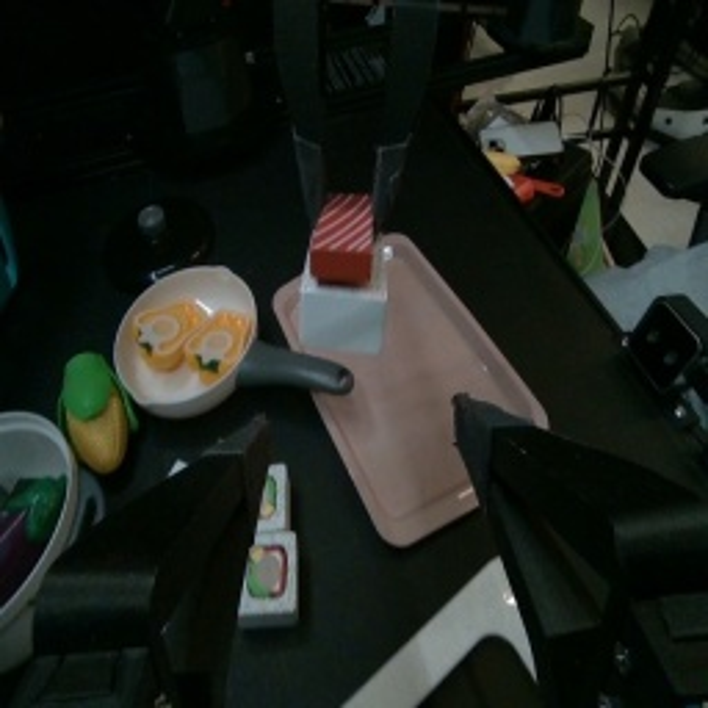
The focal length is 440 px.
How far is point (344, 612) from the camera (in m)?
0.285
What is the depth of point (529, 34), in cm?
68.6
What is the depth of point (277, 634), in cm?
27.9
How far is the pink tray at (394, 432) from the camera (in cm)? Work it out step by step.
True size ≈ 15.4 cm
Edges: (336, 444), (484, 332)
Apparent size = sqrt((484 - 336)^2 + (444 - 332)^2) = 186 px
Distance = focal length * true size / apparent size = 440 * 15.4 / 186 = 36.4 cm
